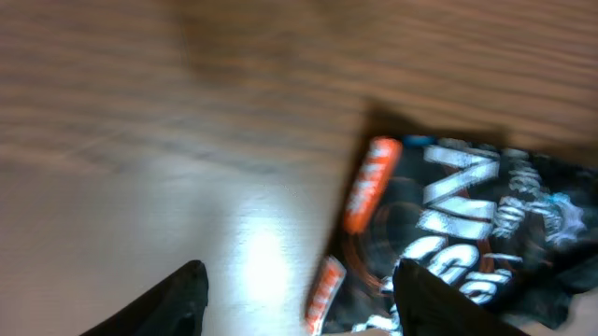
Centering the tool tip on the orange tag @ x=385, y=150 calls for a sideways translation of 4.9 centimeters to the right.
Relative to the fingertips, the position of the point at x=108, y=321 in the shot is lower.
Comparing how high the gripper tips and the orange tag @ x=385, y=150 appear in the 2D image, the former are lower.
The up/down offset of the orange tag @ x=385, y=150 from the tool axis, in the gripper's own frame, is 0.4 centimeters up.
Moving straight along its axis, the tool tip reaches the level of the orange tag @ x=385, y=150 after 9.3 centimeters.
